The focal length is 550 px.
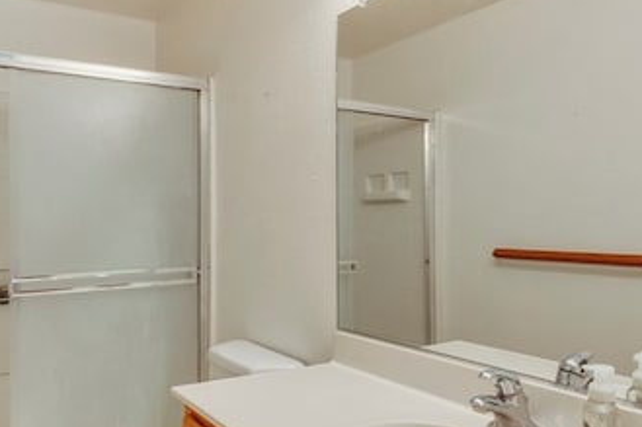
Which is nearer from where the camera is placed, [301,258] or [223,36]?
[301,258]

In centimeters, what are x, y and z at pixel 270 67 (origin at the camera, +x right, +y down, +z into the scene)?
(-19, -54, 200)

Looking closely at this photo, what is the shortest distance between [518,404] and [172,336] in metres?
1.64

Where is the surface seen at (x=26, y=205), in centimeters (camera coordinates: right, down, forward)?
(-112, -3, 200)

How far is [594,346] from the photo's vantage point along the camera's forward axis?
1.11 meters

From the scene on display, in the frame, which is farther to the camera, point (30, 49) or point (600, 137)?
point (30, 49)

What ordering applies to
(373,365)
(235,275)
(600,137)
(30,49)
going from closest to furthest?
1. (600,137)
2. (373,365)
3. (235,275)
4. (30,49)

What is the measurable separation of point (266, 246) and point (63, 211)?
2.67 feet

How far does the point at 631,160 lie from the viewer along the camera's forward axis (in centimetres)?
106

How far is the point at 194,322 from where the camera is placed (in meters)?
2.41

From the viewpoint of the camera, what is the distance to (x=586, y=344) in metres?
1.12

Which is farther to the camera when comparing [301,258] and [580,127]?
[301,258]

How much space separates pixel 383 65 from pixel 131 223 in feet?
4.20

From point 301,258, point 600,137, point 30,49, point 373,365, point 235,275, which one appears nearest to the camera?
point 600,137

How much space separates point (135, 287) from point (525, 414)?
5.42 ft

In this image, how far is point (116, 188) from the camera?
86.9 inches

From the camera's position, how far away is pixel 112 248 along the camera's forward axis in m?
2.20

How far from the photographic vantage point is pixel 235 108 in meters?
2.24

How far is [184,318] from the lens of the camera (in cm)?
239

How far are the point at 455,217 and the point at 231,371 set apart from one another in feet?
3.23

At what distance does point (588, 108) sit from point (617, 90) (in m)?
0.06

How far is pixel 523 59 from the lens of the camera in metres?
1.23

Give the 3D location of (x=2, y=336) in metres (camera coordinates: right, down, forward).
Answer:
(-1.61, 0.62, 2.65)
